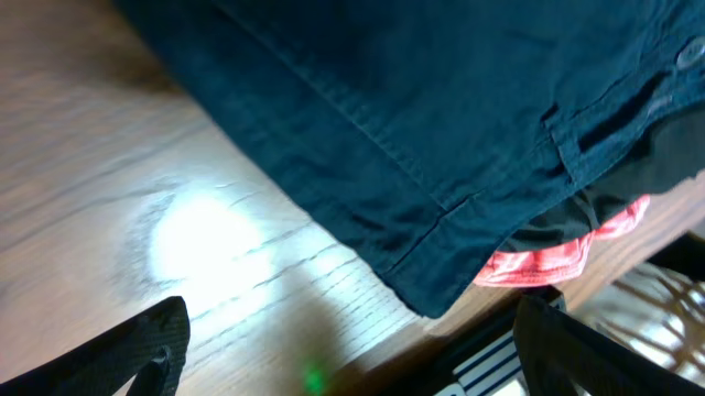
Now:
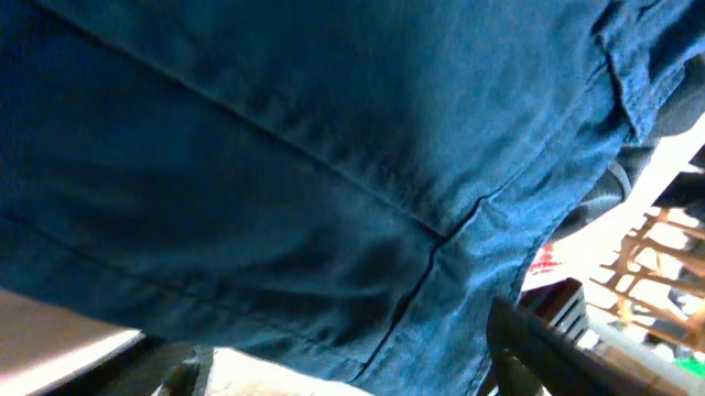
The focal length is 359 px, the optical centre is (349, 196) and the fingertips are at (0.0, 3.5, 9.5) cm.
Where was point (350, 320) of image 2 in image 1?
[392, 239]
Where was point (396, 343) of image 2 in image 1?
[411, 260]
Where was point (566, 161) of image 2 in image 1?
[527, 188]
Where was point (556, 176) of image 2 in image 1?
[518, 194]
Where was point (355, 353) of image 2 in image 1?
[391, 256]
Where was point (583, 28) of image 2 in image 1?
[535, 118]
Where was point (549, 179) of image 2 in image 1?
[512, 195]
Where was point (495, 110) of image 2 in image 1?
[477, 151]
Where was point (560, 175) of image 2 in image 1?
[520, 194]
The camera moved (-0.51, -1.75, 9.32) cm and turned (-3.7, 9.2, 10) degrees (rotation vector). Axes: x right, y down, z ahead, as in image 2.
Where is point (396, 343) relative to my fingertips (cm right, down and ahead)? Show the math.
Match in image 1: (411, 260)
Lens distortion: small
With the camera's turn undone = (411, 260) rotated by (3.7, -9.2, -10) degrees = (361, 229)
Parallax in y = 229 - 343 = -114 px
Pixels from centre = 229 - 196 = 33 px
Depth = (focal length * move down - pixels from centre * move ahead) / parallax = (359 * (-1.75) - 33 * 9.32) / (-114) = (-628.25 - 307.56) / (-114) = -935.81 / (-114) = 8.2 cm
Right of the camera = (x - centre x) * depth / focal length = (396 - 349) * 8.2 / 359 = 1.1 cm
Down from the camera = (y - centre y) * depth / focal length = (343 - 196) * 8.2 / 359 = 3.4 cm
From the fingertips = (right, down, depth) - fingertips = (1.1, 3.4, 8.2) - (0.0, 3.5, 9.5) = (1.1, -0.1, -1.3) cm
If I closed now, would that point be between the fingertips? yes
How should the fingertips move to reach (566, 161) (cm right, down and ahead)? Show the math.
Match in image 1: (527, 188)
Lens distortion: small
With the camera's turn undone = (527, 188) rotated by (3.7, -9.2, -10) degrees = (455, 142)
Parallax in x = 455 - 566 = -111 px
Pixels from centre = 455 - 349 = 106 px
Depth = (focal length * move right - pixels from centre * move ahead) / parallax = (359 * (-0.51) - 106 * 9.32) / (-111) = (-183.09 - 987.92) / (-111) = -1171.01 / (-111) = 10.5 cm
Right of the camera = (x - centre x) * depth / focal length = (566 - 349) * 10.5 / 359 = 6.3 cm
Down from the camera = (y - centre y) * depth / focal length = (161 - 196) * 10.5 / 359 = -1.0 cm
From the fingertips = (right, down, depth) - fingertips = (6.3, -1.0, 10.5) - (0.0, 3.5, 9.5) = (6.3, -4.5, 1.0) cm
If I closed now, would that point be between the fingertips? no
